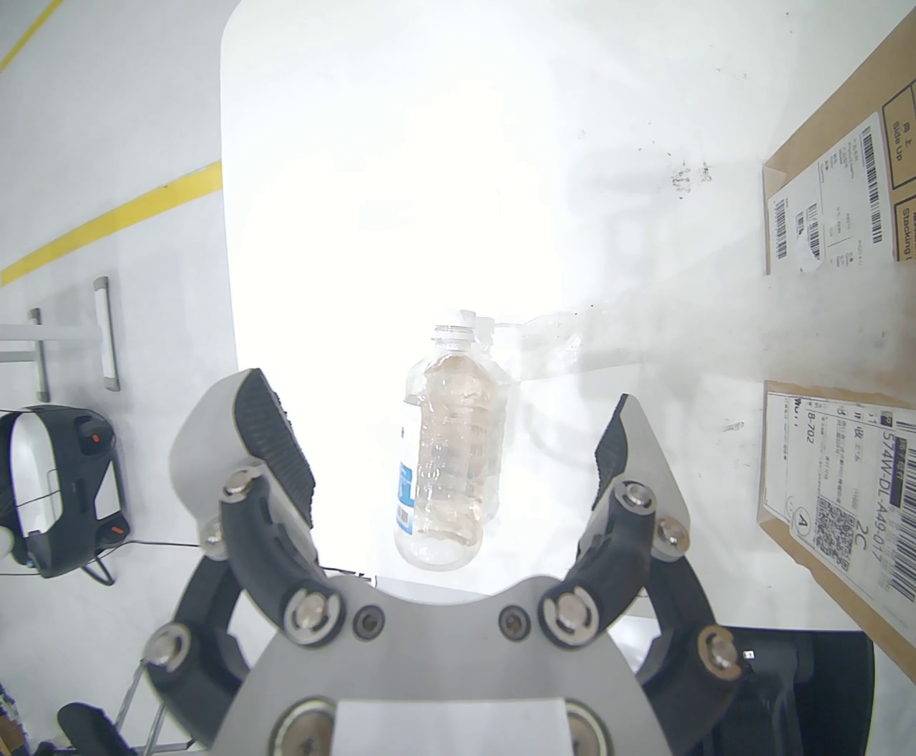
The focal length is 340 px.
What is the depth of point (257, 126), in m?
0.32
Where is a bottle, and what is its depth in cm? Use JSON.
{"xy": [449, 389], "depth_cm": 28.0}
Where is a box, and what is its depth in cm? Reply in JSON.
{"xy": [816, 505], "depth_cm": 15.4}
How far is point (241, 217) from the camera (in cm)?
33.4
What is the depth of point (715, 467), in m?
0.23
